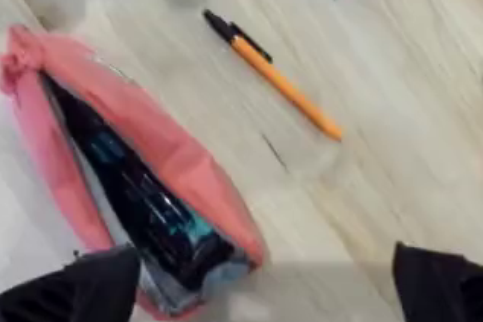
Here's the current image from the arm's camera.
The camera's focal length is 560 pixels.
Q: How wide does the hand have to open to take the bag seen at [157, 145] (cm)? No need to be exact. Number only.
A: 9
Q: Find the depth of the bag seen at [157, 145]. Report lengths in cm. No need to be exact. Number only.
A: 35
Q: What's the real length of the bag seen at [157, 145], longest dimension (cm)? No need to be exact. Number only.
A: 20
